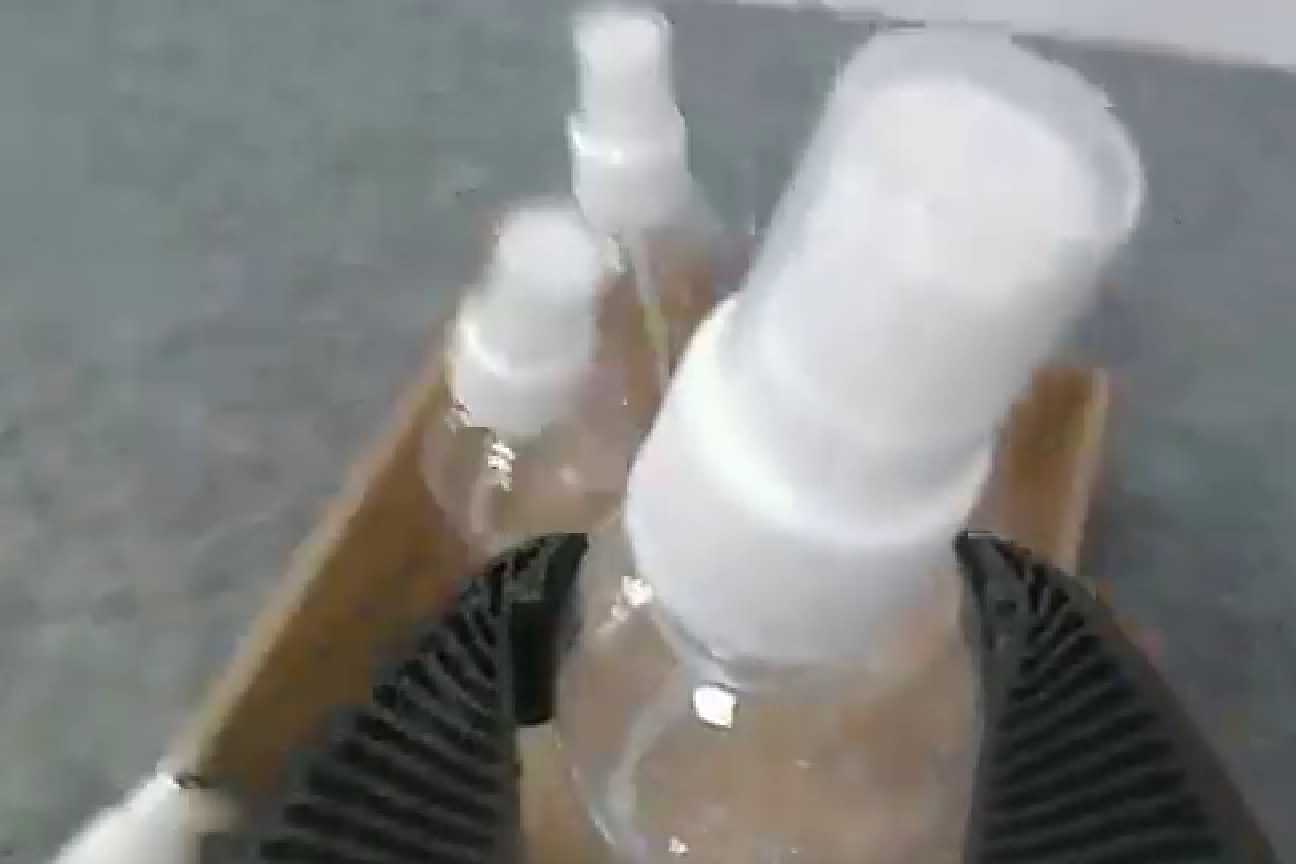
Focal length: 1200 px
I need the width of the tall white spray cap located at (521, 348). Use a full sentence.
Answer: To fit around the tall white spray cap located at (521, 348), the fingers should spread 0.024 m.
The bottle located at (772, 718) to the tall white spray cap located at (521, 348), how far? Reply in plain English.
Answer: Straight-line distance, the bottle located at (772, 718) to the tall white spray cap located at (521, 348): 0.118 m.
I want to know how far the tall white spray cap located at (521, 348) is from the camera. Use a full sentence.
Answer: Seen from the camera, the tall white spray cap located at (521, 348) lies at a depth of 0.214 m.
